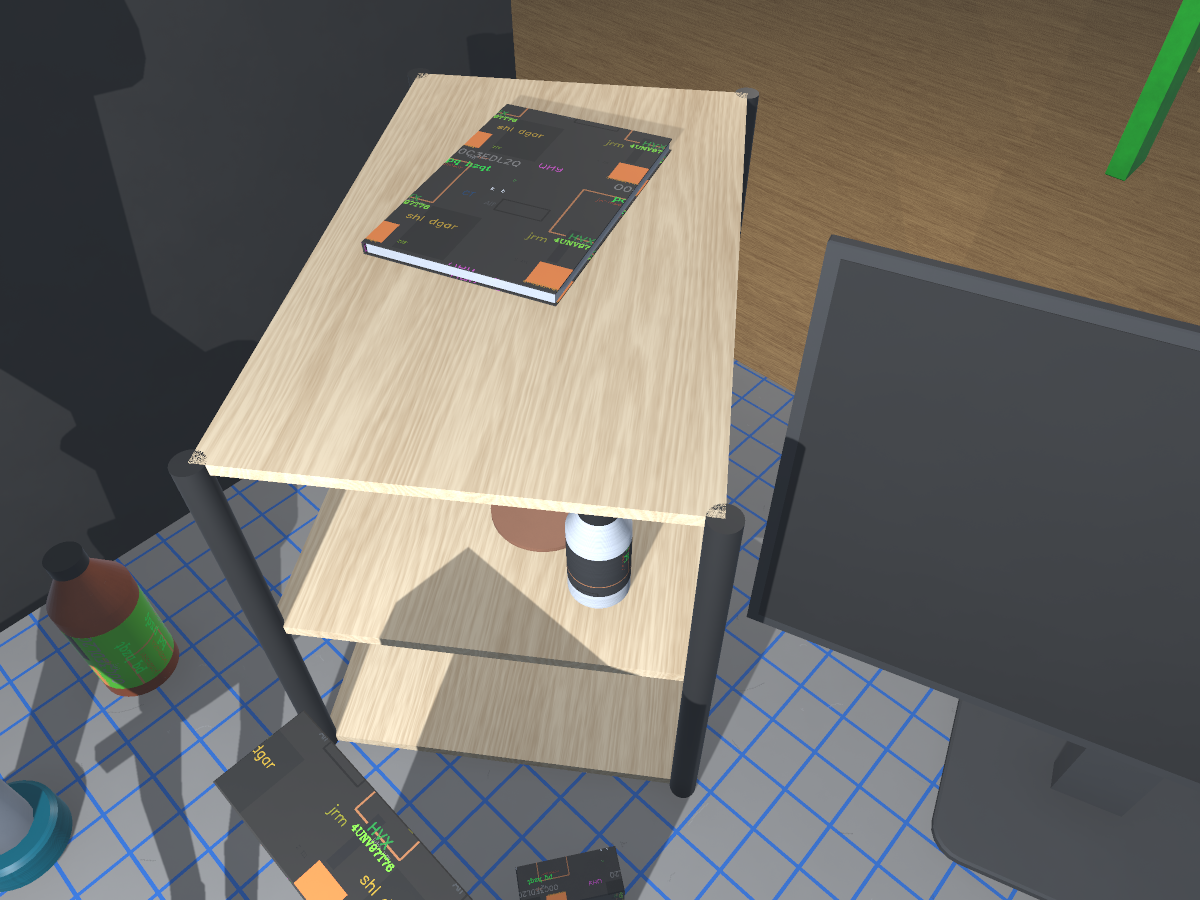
Operator: Which sits in front relative to the camera, the bottle at x=598, y=558 or the spot at pixel x=65, y=822?
A: the spot at pixel x=65, y=822
B: the bottle at x=598, y=558
Robot: B
Operator: Can you tell how far the book at x=522, y=203 is from the camera?
A: 694 mm
B: 1200 mm
Robot: A
Operator: Range to the spot at pixel x=793, y=463?
A: 1926 mm
B: 345 mm
C: 1086 mm
D: 612 mm
Robot: D
Operator: I want to know how far the bottle at x=598, y=558 is from the spot at pixel x=839, y=69.
A: 2976 mm
B: 12177 mm
C: 6020 mm
D: 24631 mm
Robot: A
Operator: Measure the book at x=522, y=203 to the spot at pixel x=581, y=823, straight line.
A: 500 mm
B: 1078 mm
Robot: A
Operator: Report the point-to-point distance between the spot at pixel x=253, y=585 and the spot at pixel x=937, y=653.
A: 784 mm
B: 496 mm
Robot: B
Operator: How far from the camera would you say the spot at pixel x=581, y=823 is?
A: 510 mm
B: 745 mm
Robot: B
Operator: distance camera the spot at pixel x=839, y=69
A: 3124 mm
B: 1454 mm
C: 677 mm
D: 315 mm
Robot: A
